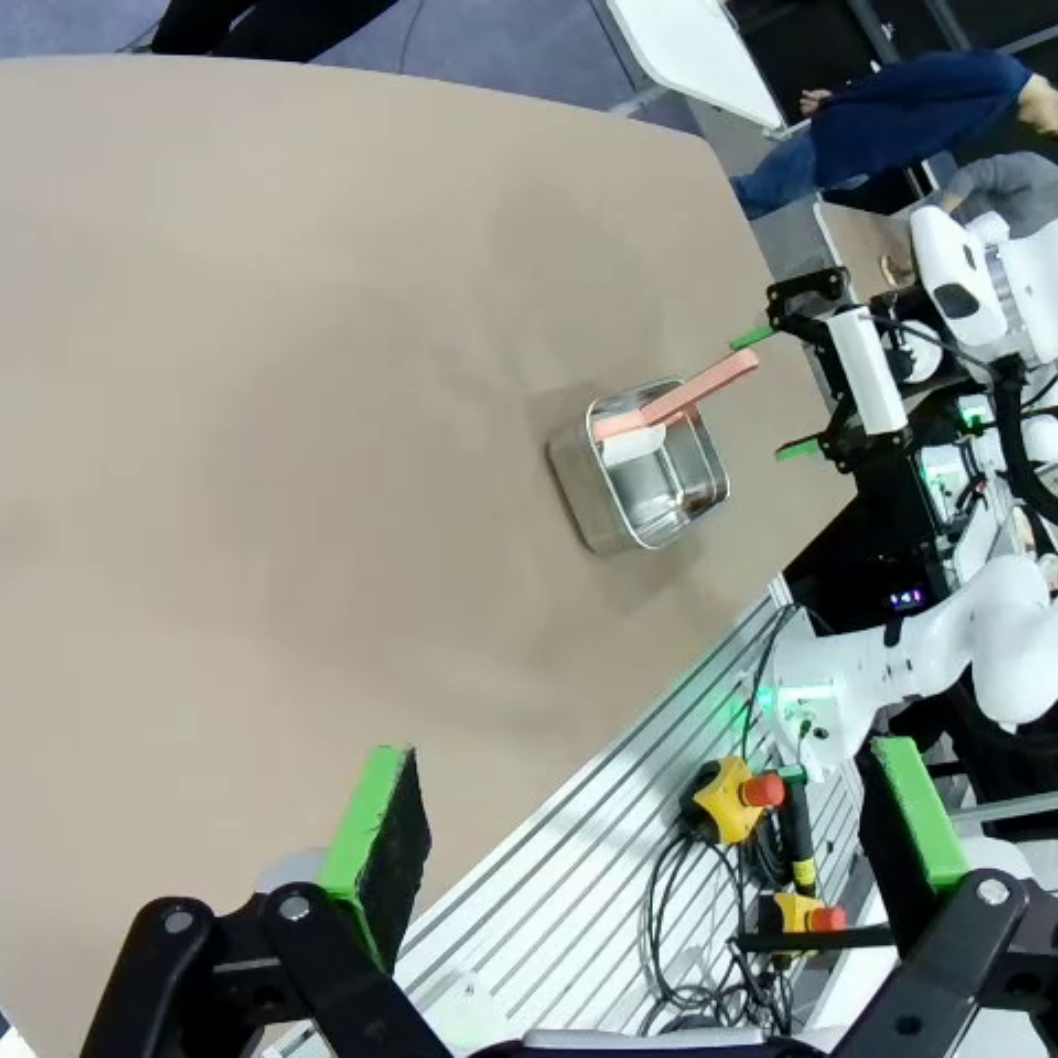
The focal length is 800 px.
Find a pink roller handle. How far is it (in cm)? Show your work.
Pixel: (730, 369)
Opposite edges: (593, 439), (756, 360)
Apparent size = √((756 - 593)² + (439 - 360)²) = 181 px
Real size ≈ 14.1 cm
Depth = focal length · real size / apparent size = 800 · 14.1 / 181 = 62.3 cm
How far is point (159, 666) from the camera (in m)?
0.355
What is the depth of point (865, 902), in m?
1.222
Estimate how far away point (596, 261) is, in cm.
77.5
